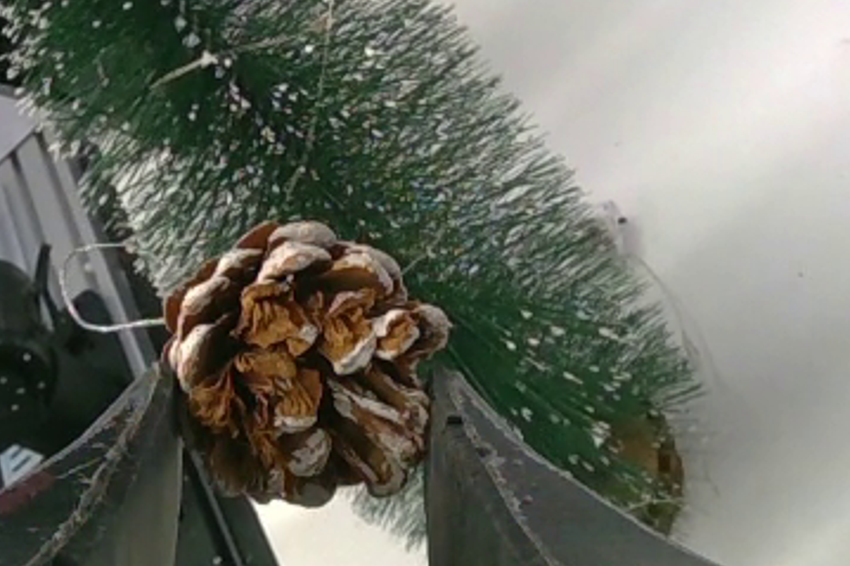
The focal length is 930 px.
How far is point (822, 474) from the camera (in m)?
0.366
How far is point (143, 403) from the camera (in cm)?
12.3
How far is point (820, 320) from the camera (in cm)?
39.1
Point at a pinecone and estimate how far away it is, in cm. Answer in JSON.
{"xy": [299, 335], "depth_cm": 12.6}
